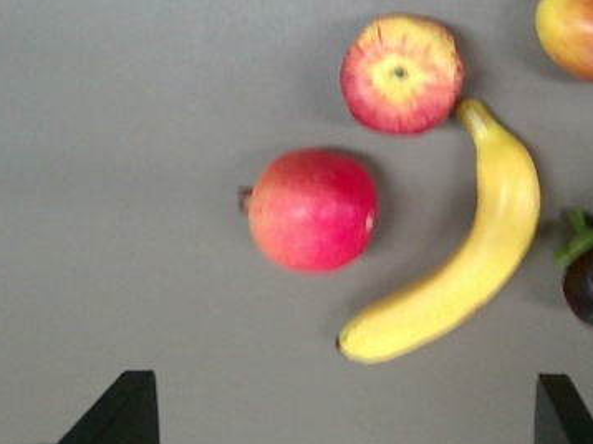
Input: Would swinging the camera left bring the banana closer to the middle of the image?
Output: no
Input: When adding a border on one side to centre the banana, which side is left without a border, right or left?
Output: left
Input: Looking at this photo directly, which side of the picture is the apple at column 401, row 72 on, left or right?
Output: right
